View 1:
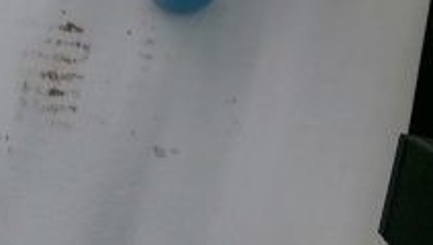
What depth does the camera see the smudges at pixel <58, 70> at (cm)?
28.7

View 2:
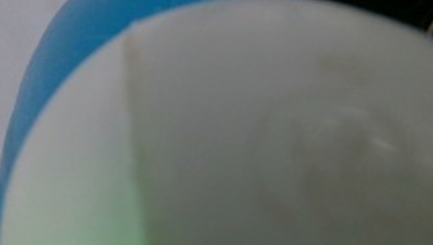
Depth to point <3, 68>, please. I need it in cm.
21.3

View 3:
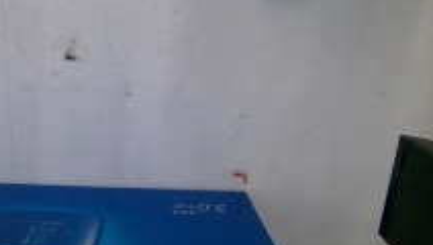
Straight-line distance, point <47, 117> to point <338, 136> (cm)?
18.8

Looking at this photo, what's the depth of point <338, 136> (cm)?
30.6

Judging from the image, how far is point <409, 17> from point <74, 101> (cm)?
21.0

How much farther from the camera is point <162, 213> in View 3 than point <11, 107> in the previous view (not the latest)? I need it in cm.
4.8

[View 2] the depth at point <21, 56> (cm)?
21.7

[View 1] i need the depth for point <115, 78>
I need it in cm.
29.4

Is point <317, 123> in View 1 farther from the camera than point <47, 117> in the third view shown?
Yes.

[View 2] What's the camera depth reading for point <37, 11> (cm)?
22.5

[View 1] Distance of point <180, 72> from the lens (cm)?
30.2

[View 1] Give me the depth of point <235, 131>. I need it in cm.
30.6

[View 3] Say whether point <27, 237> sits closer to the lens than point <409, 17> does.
Yes.

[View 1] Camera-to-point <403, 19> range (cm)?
33.4

